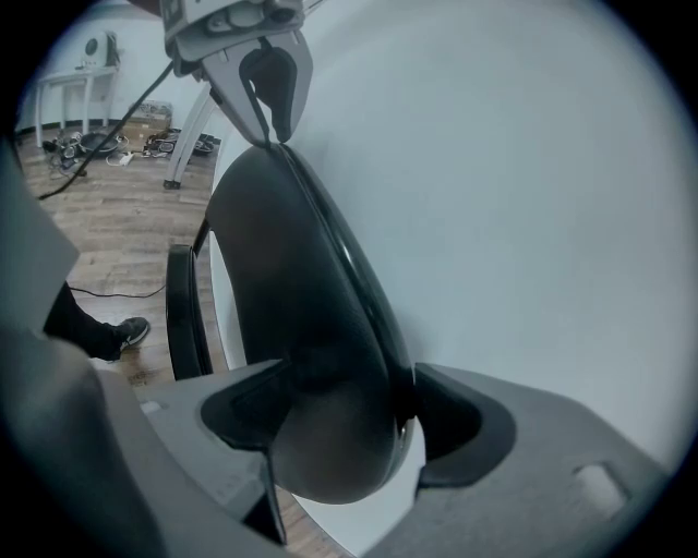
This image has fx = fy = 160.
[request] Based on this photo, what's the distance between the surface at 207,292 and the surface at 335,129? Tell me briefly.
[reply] approx 1005 mm
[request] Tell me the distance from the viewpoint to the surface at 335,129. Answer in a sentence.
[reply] I'd estimate 153 mm.
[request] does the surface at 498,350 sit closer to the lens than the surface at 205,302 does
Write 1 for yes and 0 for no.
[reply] 1
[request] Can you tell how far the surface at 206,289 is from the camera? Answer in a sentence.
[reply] It's 745 mm away.
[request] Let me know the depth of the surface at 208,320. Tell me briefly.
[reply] Maybe 701 mm.
